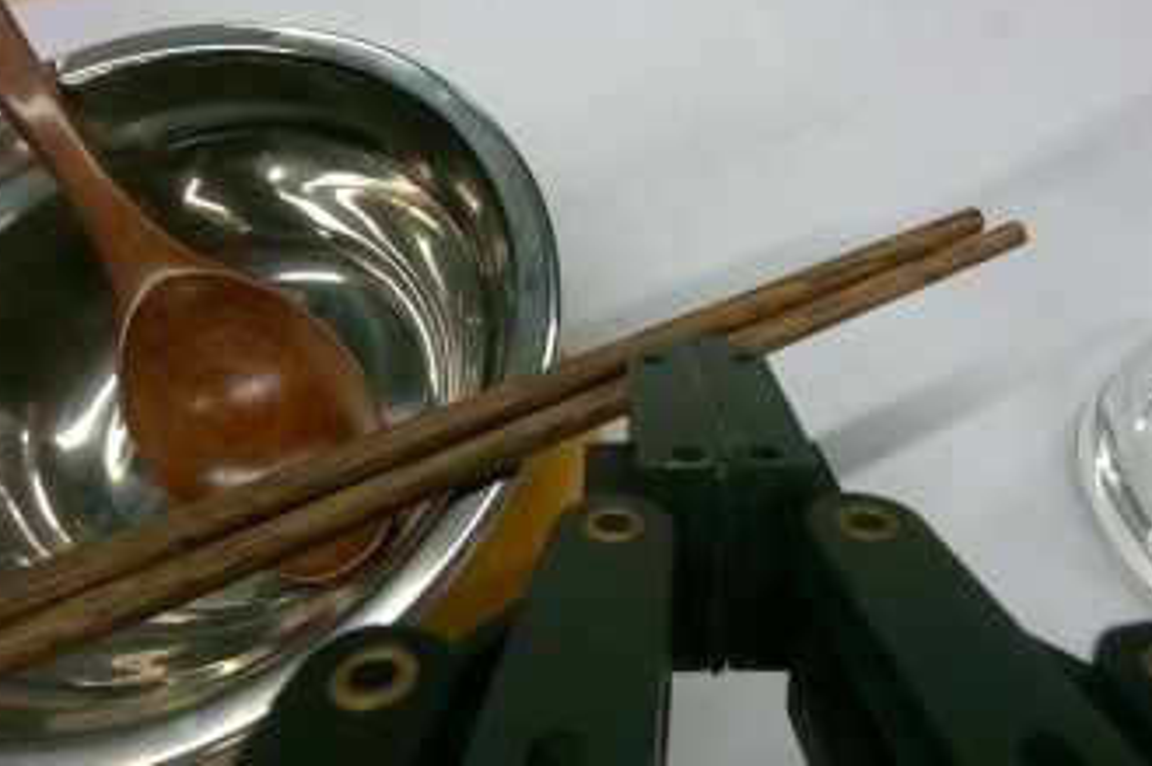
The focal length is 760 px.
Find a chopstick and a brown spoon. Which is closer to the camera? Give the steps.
Chopstick: at (75, 599), depth ~ 9.1 cm
Brown spoon: at (246, 393), depth ~ 14.1 cm
Comparison: 9.1 < 14.1
Answer: chopstick
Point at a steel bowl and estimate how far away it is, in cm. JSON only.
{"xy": [299, 148], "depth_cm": 16.1}
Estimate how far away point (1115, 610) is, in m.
0.15
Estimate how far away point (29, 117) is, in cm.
14.0
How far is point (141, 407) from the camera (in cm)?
14.1
